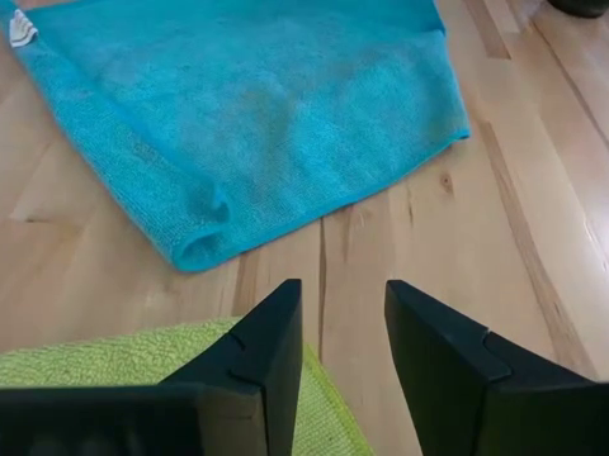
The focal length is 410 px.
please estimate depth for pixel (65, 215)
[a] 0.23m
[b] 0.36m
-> [a]
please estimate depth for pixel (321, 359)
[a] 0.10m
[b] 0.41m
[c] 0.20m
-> [c]
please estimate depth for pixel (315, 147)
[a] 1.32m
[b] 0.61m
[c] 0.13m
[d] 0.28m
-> [d]
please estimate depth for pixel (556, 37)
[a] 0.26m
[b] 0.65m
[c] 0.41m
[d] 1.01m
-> [c]
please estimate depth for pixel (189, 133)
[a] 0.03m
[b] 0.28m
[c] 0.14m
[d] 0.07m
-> [b]
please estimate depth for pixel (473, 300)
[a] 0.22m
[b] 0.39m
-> [a]
